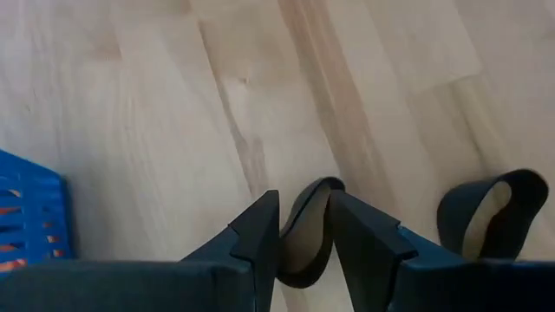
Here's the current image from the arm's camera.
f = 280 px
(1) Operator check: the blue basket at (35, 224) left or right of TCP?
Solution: Left.
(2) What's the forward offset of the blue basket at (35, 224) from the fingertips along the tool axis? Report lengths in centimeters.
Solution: Around 0.7 cm.
